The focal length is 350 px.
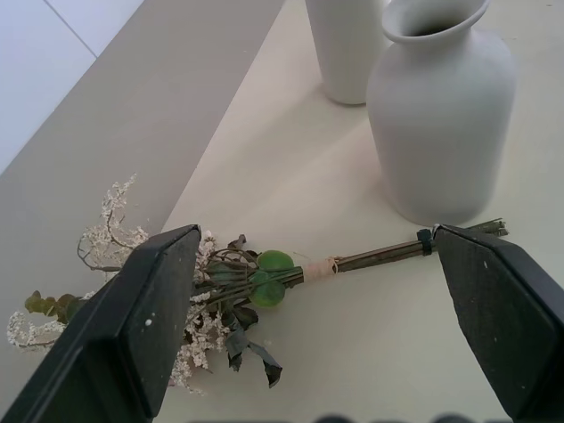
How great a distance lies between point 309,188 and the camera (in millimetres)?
313

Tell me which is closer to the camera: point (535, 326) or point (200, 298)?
point (535, 326)

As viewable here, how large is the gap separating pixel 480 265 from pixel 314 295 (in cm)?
18.8

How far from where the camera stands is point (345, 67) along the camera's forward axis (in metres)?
0.309

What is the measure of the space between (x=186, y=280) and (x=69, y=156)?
1.716 ft

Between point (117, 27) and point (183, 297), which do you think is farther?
point (117, 27)

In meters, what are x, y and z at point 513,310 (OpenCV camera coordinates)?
(0.045, 0.019, 0.068)

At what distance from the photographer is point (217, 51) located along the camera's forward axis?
0.510 metres

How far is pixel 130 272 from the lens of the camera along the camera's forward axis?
7.1cm

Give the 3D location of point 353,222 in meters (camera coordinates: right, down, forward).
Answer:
(0.056, 0.009, 0.277)

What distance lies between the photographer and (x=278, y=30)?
47.5 cm

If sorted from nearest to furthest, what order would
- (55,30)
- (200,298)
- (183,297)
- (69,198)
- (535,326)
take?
(535,326), (183,297), (200,298), (69,198), (55,30)

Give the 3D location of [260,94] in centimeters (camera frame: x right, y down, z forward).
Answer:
(-2.5, -13.8, 41.5)

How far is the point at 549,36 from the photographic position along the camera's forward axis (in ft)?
0.976

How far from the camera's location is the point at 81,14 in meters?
0.642

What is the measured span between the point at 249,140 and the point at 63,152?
330mm

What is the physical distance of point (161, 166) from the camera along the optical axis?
0.416m

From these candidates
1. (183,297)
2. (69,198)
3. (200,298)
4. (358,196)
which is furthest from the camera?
(69,198)

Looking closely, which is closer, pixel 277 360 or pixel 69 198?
pixel 277 360

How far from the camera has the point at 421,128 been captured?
0.596ft

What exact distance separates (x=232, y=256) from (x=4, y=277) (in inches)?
13.29

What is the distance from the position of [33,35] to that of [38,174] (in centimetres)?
25.0

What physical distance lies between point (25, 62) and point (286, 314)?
619 millimetres
